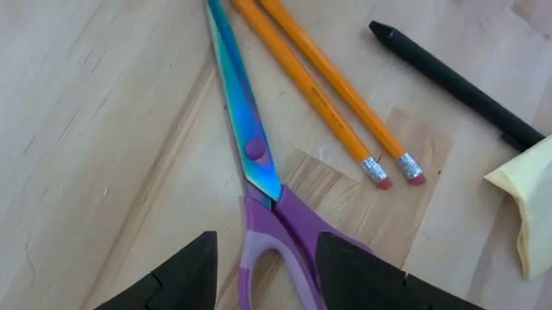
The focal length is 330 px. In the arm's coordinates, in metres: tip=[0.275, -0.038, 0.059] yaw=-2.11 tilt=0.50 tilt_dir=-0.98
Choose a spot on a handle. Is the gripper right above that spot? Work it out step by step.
Handle: at (282, 261)
Spot straight below the gripper: (233, 238)
Gap right in the image ≈ 0.025 m
Gap up in the image ≈ -0.012 m
Image right, in the arm's axes = (cos(yaw), sin(yaw)) = (cos(-2.11), sin(-2.11)) = (-0.513, -0.858)
Image up, in the arm's axes = (-sin(yaw), cos(yaw)) = (0.858, -0.513)
Move = gap right × image right + gap up × image up = 0.025 × (-0.513, -0.858) + (-0.012) × (0.858, -0.513) = (-0.023, -0.015) m
Target = tip + move = (0.275, -0.038) + (-0.023, -0.015) = (0.252, -0.053) m
Length of the move = √((-0.023)² + (-0.015)²) = 0.027 m
Lined up (within 0.02 m)? 0.027 ≥ 0.02, so no
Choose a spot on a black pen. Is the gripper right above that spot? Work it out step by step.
Black pen: at (450, 87)
Spot straight below the gripper: (233, 238)
Gap right in the image ≈ 0.123 m
Gap up in the image ≈ 0.083 m
Image right, in the arm's axes = (cos(yaw), sin(yaw)) = (cos(-2.11), sin(-2.11)) = (-0.513, -0.858)
Image up, in the arm's axes = (-sin(yaw), cos(yaw)) = (0.858, -0.513)
Move = gap right × image right + gap up × image up = 0.123 × (-0.513, -0.858) + 0.083 × (0.858, -0.513) = (0.008, -0.148) m
Target = tip + move = (0.275, -0.038) + (0.008, -0.148) = (0.283, -0.186) m
Length of the move = √(0.008² + (-0.148)²) = 0.148 m
Lined up (within 0.02 m)? 0.148 ≥ 0.02, so no
